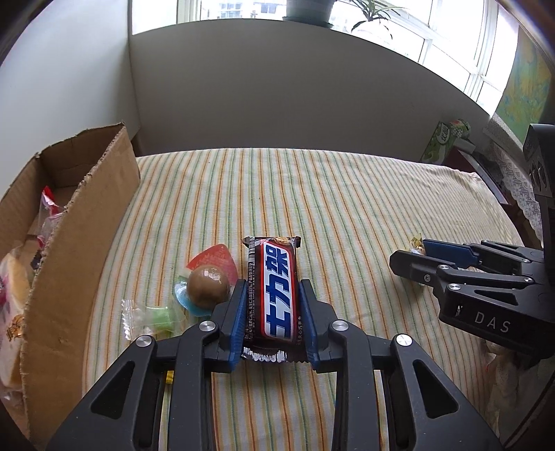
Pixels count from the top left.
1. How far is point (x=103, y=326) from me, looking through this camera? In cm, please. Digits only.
9.7
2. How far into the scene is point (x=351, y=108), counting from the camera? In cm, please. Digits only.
57.4
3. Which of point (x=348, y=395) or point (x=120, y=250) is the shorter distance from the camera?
point (x=348, y=395)
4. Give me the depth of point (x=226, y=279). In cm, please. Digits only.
11.9
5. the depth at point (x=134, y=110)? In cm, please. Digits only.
45.5
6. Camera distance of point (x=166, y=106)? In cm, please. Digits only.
49.1
